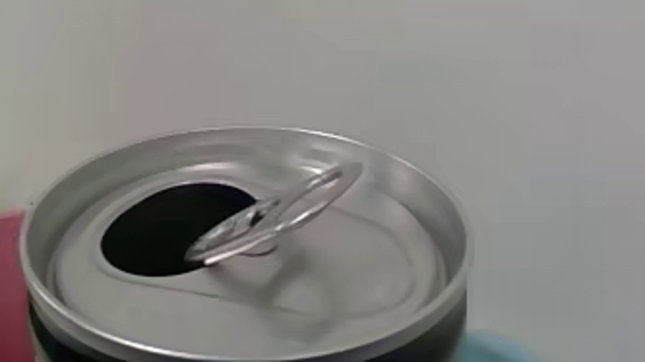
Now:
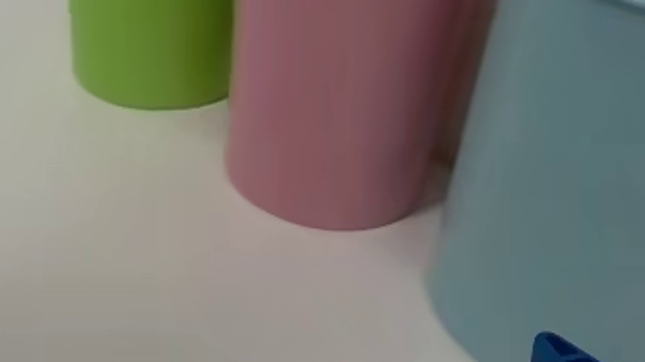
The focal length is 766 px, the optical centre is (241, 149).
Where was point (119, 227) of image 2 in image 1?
out of view
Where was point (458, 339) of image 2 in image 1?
out of view
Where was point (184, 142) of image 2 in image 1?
out of view
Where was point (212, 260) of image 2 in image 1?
out of view
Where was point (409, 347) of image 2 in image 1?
out of view
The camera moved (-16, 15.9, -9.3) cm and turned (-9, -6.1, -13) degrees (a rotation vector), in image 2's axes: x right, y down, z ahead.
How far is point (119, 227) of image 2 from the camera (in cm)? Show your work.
Same point in image 1: out of view, so can't triangulate
Estimated depth ≈ 49.4 cm
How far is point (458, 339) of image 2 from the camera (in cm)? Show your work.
Same point in image 1: out of view, so can't triangulate
Estimated depth ≈ 43.2 cm
